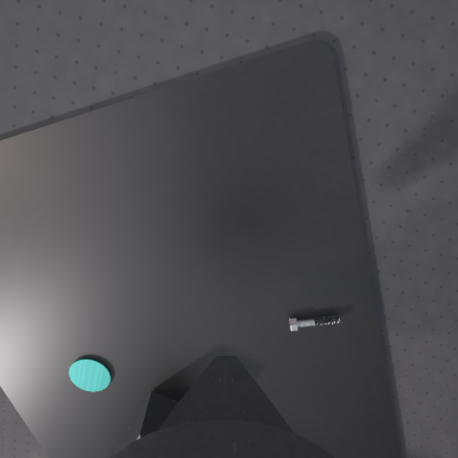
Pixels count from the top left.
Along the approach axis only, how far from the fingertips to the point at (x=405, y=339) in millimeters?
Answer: Looks like 46 millimetres.
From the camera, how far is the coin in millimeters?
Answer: I'd estimate 227 millimetres.
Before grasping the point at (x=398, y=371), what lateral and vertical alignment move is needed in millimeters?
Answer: Shift 98 millimetres to the right and 46 millimetres down.
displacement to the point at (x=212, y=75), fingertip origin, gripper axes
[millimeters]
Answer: Travel 7 millimetres to the left, 111 millimetres up and 45 millimetres forward.
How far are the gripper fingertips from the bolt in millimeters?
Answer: 61 millimetres in a straight line.
